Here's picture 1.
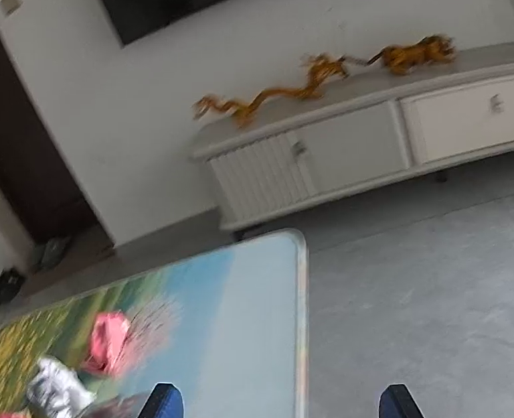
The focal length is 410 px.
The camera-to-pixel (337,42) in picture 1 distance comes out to 4.3 feet.
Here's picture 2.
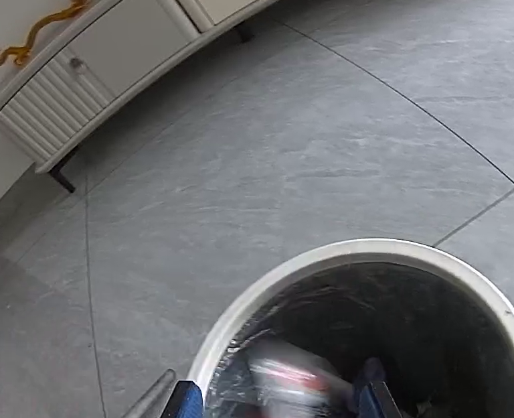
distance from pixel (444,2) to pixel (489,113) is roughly 1.7 feet
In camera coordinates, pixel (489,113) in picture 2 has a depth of 2.1 feet.
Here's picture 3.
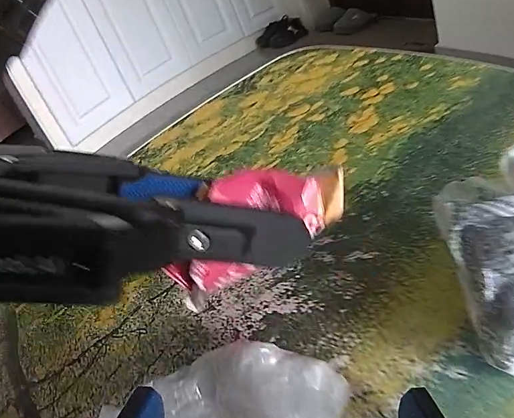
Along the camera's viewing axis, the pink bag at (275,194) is 0.5 feet out.
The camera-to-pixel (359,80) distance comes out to 1.0 feet.
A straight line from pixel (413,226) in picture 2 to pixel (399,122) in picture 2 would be 0.8 feet long.
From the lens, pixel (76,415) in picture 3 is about 0.5 feet away.
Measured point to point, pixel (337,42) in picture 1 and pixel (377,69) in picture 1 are 0.5 feet apart.
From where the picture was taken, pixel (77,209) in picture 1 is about 7.8 feet away.
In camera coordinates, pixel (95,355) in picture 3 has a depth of 0.6 feet.
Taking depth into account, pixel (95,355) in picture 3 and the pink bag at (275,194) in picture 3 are 0.4 feet apart.
